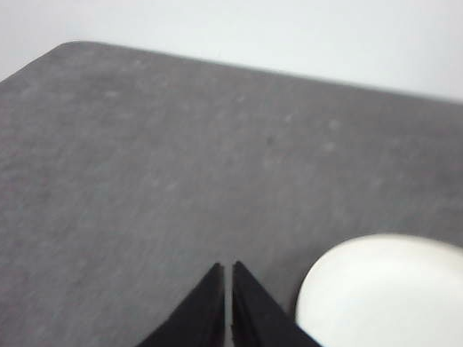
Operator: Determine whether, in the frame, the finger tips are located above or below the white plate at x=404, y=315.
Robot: Above
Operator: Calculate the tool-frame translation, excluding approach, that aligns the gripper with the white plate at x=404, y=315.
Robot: Right by 123 millimeters, down by 121 millimeters
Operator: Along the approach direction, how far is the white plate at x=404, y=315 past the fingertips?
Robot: About 129 millimeters
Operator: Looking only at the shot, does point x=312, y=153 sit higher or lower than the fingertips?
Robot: Higher
